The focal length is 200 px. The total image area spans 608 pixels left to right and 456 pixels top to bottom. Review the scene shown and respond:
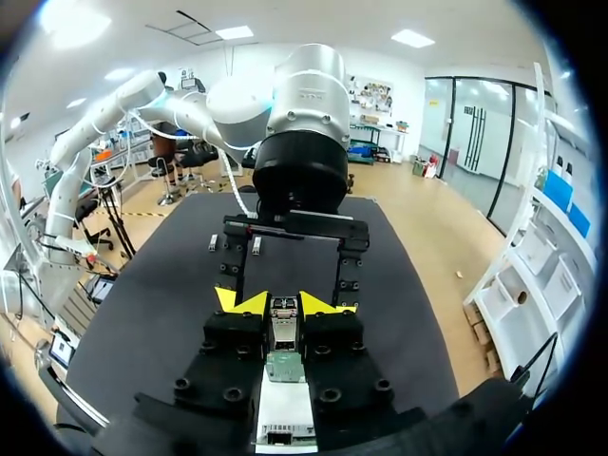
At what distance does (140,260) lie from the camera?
1.264ft

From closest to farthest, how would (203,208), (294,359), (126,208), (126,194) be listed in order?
(294,359) < (203,208) < (126,208) < (126,194)

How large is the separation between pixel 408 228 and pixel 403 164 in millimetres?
2542

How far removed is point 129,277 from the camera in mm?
336

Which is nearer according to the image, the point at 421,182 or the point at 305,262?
the point at 305,262

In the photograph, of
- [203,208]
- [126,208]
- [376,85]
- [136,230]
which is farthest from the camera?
[376,85]

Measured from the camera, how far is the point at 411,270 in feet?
1.23

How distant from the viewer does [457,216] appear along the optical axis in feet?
6.44

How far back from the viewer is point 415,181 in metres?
2.83

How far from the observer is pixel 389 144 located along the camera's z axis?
3665 mm

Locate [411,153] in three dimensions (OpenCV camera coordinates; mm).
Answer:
(2684, -1552, 3753)

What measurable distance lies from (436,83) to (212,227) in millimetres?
4791

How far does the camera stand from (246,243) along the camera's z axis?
0.588ft

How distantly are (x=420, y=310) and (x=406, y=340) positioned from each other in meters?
0.07

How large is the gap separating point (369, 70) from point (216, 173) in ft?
11.37

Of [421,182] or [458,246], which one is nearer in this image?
[458,246]

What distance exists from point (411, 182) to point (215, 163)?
332.2 cm

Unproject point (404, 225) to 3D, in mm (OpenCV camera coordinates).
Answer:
(1118, 33, 1793)

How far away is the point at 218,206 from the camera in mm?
599

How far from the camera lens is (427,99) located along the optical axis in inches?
118.73

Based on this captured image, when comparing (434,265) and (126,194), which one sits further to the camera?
(126,194)

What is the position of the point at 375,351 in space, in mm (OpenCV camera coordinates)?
(127, 196, 241)

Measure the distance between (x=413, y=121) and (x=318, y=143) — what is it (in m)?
4.67
